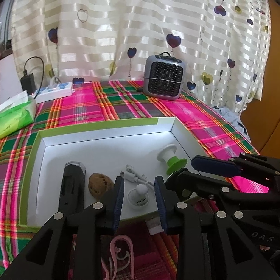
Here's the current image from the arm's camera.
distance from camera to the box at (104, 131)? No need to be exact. 21 cm.
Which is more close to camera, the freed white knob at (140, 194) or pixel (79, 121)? The freed white knob at (140, 194).
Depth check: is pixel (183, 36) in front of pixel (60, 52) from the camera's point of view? Nope.
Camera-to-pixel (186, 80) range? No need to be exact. 55 cm.
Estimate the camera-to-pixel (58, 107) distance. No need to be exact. 29 cm.
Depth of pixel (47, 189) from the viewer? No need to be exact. 13 cm.
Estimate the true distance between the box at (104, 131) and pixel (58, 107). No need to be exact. 19 cm.
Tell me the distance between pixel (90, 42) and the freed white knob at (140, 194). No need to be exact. 47 cm.
